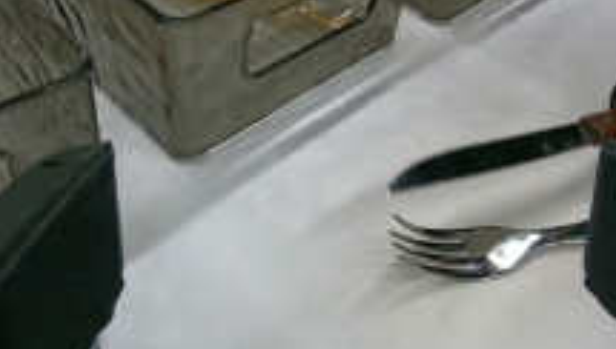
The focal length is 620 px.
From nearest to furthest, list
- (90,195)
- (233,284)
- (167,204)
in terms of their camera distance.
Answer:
(90,195) → (233,284) → (167,204)

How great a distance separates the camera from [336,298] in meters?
0.236

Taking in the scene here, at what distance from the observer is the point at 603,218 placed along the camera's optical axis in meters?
0.096

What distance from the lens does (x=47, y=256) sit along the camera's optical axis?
2.86 inches

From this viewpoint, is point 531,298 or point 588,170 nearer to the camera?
point 531,298

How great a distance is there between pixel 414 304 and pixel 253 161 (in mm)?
93

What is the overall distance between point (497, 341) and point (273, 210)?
10.0 centimetres

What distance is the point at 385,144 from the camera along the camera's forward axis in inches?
11.50

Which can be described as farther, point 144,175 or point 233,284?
point 144,175

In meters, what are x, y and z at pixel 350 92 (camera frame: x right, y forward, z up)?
(0.022, 0.314, 0.042)

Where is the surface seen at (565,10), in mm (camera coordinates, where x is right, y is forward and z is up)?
(162, 384, 104)

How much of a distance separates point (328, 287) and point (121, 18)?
131 mm

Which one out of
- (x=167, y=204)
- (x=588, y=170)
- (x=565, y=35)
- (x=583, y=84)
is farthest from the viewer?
(x=565, y=35)

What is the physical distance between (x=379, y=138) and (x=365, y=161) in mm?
17

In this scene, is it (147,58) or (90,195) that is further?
(147,58)

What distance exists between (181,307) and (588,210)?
0.179 metres

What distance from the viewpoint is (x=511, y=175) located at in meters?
0.285

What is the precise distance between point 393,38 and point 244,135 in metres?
0.114

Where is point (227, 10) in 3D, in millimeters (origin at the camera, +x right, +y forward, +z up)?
(-30, 226, 61)

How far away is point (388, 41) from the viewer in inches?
13.25

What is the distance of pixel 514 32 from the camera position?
361 millimetres

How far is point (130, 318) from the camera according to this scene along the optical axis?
8.82 inches

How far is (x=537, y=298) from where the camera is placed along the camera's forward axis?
0.800 ft
